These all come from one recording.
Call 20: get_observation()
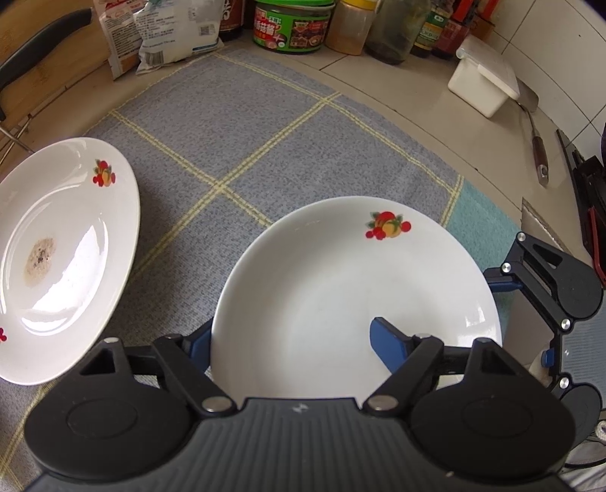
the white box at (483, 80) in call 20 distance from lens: 28.0 cm.
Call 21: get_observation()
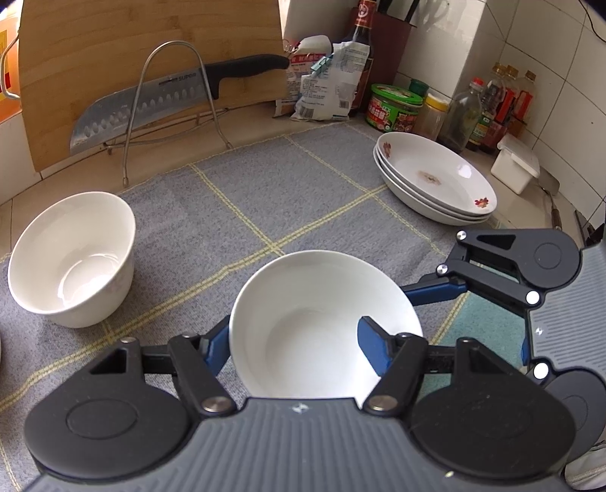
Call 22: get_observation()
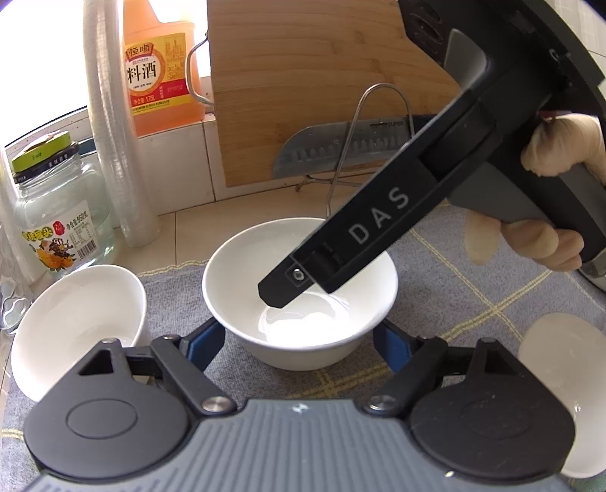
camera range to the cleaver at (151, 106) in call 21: 24.3 cm.
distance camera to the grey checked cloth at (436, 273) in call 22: 23.1 cm.
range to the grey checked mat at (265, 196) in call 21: 28.8 cm.
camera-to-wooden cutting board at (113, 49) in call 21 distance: 18.7 cm.
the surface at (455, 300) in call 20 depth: 16.0 cm.
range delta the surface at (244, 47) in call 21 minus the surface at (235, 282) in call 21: 8.1 cm.
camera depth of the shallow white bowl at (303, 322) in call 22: 17.5 cm.
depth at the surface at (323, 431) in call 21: 5.0 cm.
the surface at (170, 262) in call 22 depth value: 25.5 cm.
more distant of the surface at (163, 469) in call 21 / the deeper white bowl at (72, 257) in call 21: The deeper white bowl at (72, 257) in call 21.
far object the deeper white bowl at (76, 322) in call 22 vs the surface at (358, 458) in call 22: The deeper white bowl at (76, 322) in call 22.
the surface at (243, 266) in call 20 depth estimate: 13.0 cm.
